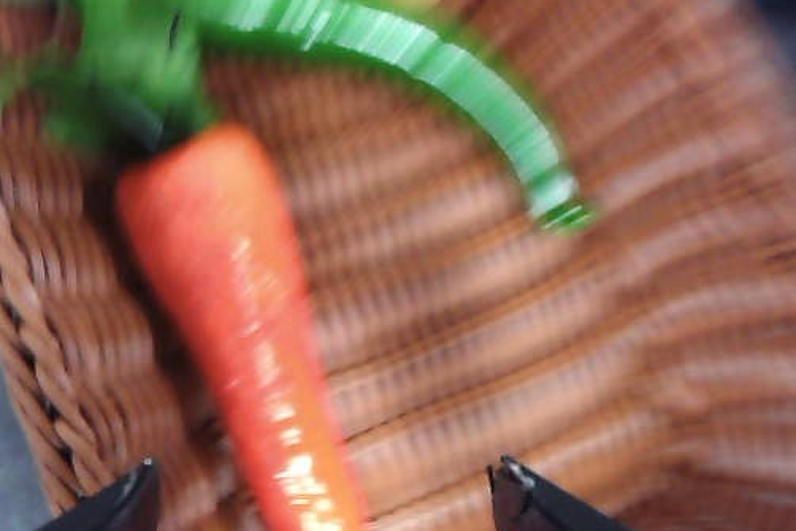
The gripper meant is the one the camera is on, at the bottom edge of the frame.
What advance is still needed to bring the fingertips level with the green vegetable at pixel (444, 68)?
13 centimetres
distance left right from fingers to the carrot at pixel (256, 387)?
left: 2 centimetres
How far forward is the carrot at pixel (256, 387), measured from the fingertips along where the gripper points?
6 centimetres
Sideways adjustment for the green vegetable at pixel (444, 68)?
right: 3 centimetres
